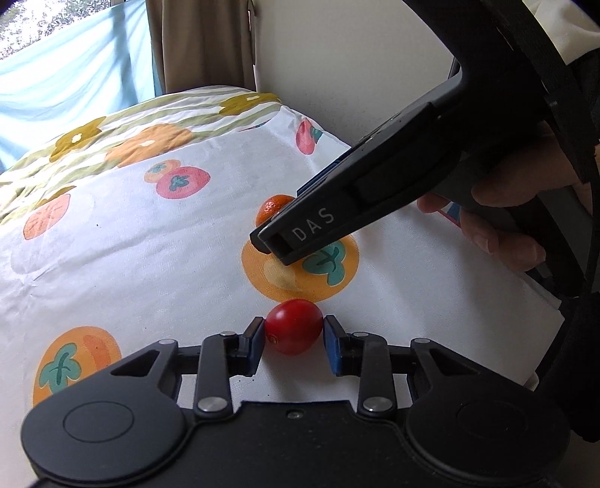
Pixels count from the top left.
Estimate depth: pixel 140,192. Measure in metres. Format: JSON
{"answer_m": 0.261}
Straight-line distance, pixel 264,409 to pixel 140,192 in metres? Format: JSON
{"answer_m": 0.277}
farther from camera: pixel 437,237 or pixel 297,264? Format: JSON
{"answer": "pixel 297,264"}
